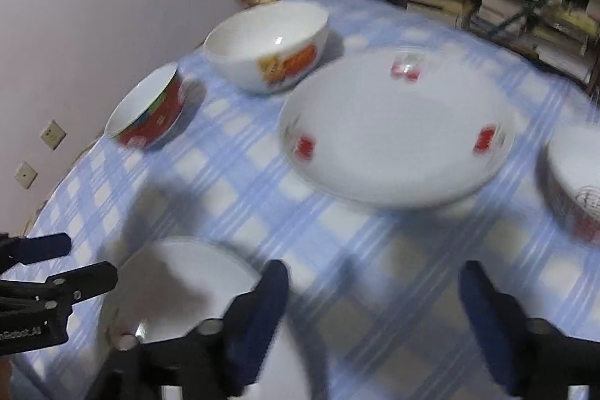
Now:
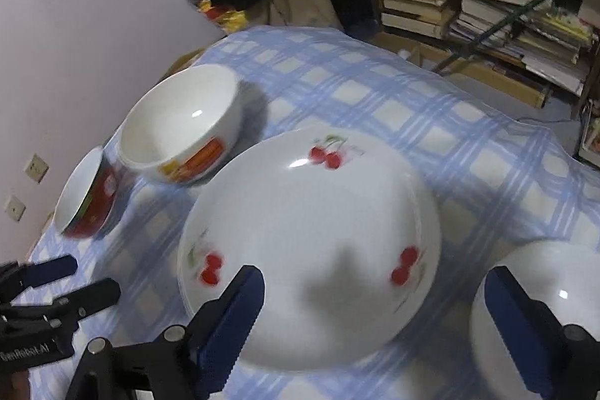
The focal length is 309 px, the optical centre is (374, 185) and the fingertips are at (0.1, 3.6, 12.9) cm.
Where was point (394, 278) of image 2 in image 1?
[476, 149]
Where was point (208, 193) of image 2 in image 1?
[302, 89]
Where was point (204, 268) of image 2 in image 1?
[297, 147]
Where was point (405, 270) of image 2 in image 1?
[485, 143]
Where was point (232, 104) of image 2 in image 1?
[325, 24]
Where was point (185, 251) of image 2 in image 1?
[281, 128]
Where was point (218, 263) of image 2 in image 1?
[310, 146]
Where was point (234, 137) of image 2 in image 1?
[322, 53]
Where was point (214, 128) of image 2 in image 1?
[314, 37]
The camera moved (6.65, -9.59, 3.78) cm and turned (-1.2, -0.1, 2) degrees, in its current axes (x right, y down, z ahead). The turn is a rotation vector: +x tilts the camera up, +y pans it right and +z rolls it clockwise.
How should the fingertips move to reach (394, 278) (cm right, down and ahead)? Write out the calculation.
In image 1: (476, 149)
Lens distortion: small
Without the rotation = (476, 149) rotated by (1.2, 0.1, -2) degrees = (475, 139)
Parallax in y = 139 - 278 = -139 px
Pixels from centre = 139 - 185 = -46 px
Depth = (focal length · move down - pixels from centre · move ahead) / parallax = (309 · (-9.59) - (-46) · 3.78) / (-139) = (-2963.31 - (-173.88)) / (-139) = -2789.43 / (-139) = 20.1 cm
Right of the camera ≈ 1.4 cm
Down from the camera ≈ 6.3 cm
Offset = (right, down, depth) - fingertips = (1.4, 6.3, 20.1) - (0.1, 3.6, 12.9) = (1.3, 2.7, 7.2) cm
Would closing now pinch that exact spot? no
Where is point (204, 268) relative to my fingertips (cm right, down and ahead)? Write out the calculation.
In image 1: (297, 147)
Lens distortion: too large to triangulate
Estimated depth ≈ 20.0 cm
Right of the camera ≈ -12.7 cm
Down from the camera ≈ 6.2 cm
Offset = (right, down, depth) - fingertips = (-12.7, 6.2, 20.0) - (0.1, 3.6, 12.9) = (-12.8, 2.6, 7.1) cm
Would closing now pinch that exact spot? no
